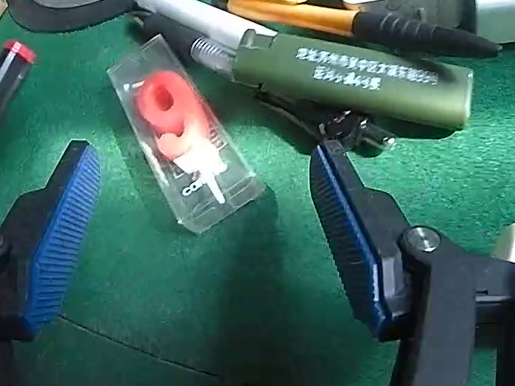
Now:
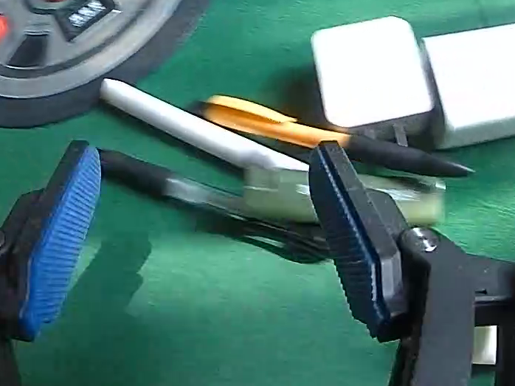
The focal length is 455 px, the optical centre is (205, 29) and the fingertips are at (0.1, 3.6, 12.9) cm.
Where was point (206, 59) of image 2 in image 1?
out of view
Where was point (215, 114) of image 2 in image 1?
[235, 4]
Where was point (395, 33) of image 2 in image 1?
out of view
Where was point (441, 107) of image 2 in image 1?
out of view
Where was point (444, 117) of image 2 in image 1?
out of view
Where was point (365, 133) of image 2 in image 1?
[378, 10]
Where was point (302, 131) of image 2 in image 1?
[313, 12]
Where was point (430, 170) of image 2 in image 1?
[451, 47]
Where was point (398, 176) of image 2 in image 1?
[415, 58]
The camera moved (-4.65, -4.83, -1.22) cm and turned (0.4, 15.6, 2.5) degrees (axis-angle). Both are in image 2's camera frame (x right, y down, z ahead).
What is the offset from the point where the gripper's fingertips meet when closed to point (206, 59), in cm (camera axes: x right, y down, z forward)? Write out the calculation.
Match in image 1: out of view, so can't triangulate
Depth by eye ≈ 24.2 cm
Right of the camera = (x − centre x) × depth ÷ focal length = (206 − 205) × 24.2 ÷ 455 = 0.1 cm
Down from the camera = (y − centre y) × depth ÷ focal length = (59 − 29) × 24.2 ÷ 455 = 1.6 cm
Offset = (right, down, depth) − fingertips = (0.1, 1.6, 24.2) − (0.1, 3.6, 12.9) = (0.0, -2.0, 11.3) cm
Between the fingers? no
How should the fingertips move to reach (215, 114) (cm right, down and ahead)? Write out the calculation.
Match in image 1: (235, 4)
Lens distortion: small
With the camera's turn undone = (235, 4) rotated by (-0.4, -15.6, -2.5) degrees = (109, 8)
Disparity in x = 109 − 215 = -106 px
Pixels from centre = 109 − 205 = -96 px
Depth = (focal length × move right − pixels from centre × move ahead) ÷ disparity = (455 × (-4.65) − (-96) × (-1.22)) ÷ (-106) = (-2115.75 − 117.12) ÷ (-106) = -2232.87 ÷ (-106) = 21.1 cm
Right of the camera = (x − centre x) × depth ÷ focal length = (215 − 205) × 21.1 ÷ 455 = 0.5 cm
Down from the camera = (y − centre y) × depth ÷ focal length = (114 − 29) × 21.1 ÷ 455 = 3.9 cm
Offset = (right, down, depth) − fingertips = (0.5, 3.9, 21.1) − (0.1, 3.6, 12.9) = (0.4, 0.3, 8.2) cm
Between the fingers? no
